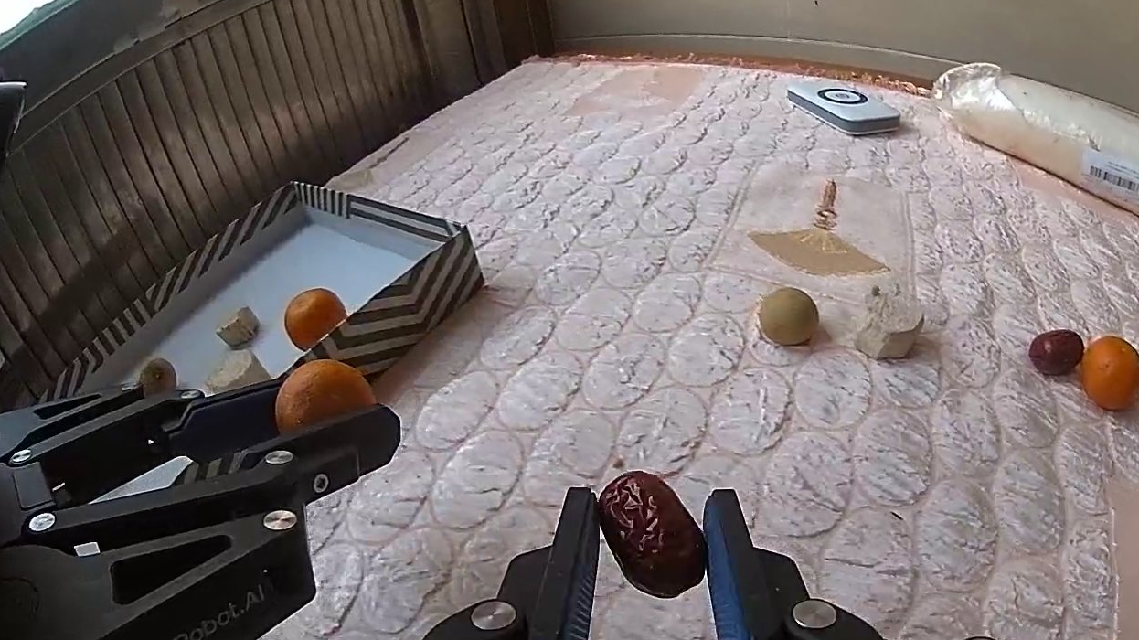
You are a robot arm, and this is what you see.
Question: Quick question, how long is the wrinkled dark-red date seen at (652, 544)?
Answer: 1.1 in

